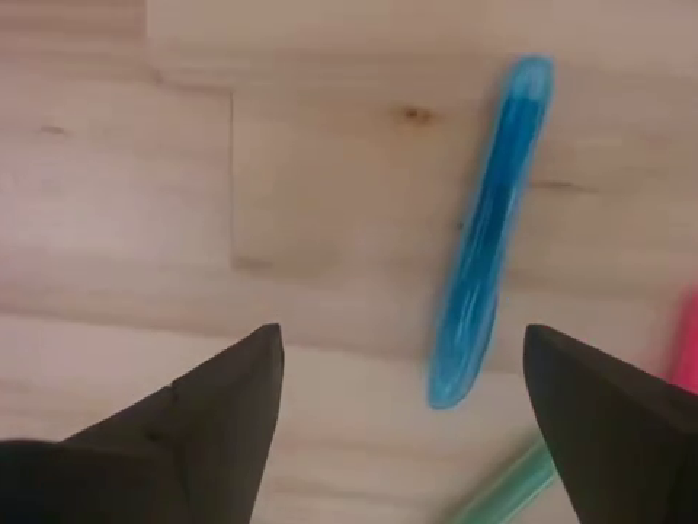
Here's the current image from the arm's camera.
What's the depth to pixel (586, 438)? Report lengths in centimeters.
7.9 cm from the camera.
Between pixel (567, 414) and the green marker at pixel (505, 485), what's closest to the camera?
Pixel (567, 414) sits closer.
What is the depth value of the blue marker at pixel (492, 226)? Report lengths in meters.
That's 0.112 m.
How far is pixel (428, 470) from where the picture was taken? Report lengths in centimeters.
14.5 cm, roughly.
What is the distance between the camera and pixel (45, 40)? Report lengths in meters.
0.112 m, roughly.
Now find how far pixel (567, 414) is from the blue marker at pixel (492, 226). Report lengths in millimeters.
That's roughly 46 mm.
